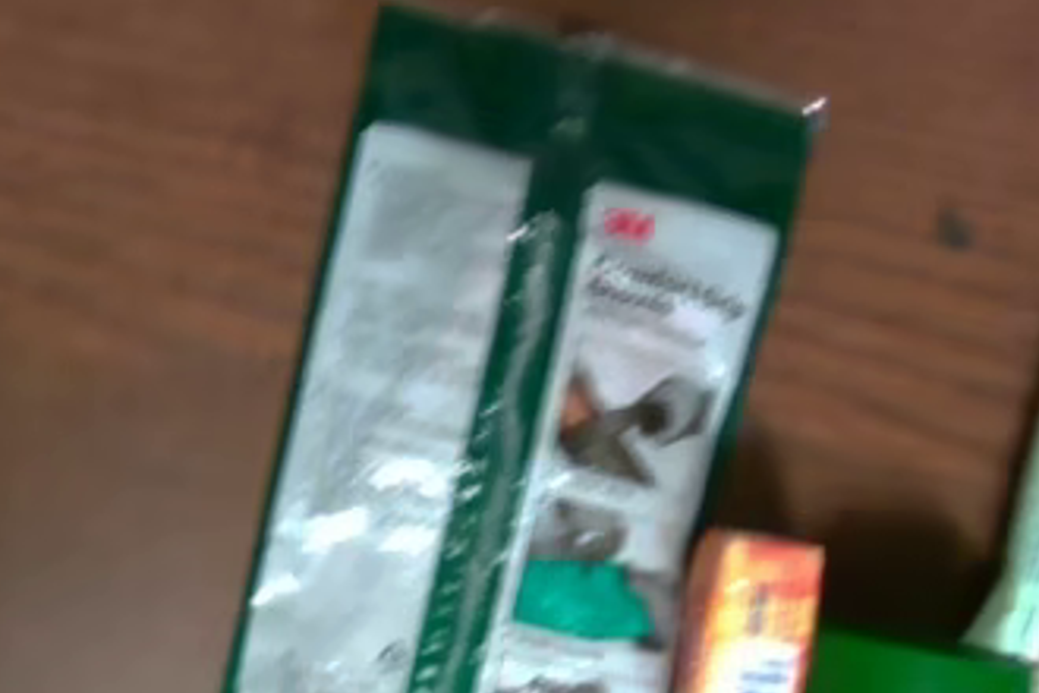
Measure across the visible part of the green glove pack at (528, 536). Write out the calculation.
Physical span ≈ 12.2 cm
Opposite edges: (276, 477), (677, 572)
Span in the image = √((677 - 276)² + (572 - 477)²) = 412 px
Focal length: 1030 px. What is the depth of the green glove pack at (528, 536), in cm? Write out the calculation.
Depth = focal length · physical span / span in the image = 1030 · 12.2 / 412 = 30.5 cm
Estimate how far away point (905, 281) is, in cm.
32.0
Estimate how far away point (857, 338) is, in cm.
32.0
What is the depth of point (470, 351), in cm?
30.0
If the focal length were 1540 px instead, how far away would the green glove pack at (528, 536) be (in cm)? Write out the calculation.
Depth = focal length · physical span / span in the image = 1540 · 12.2 / 412 = 45.6 cm
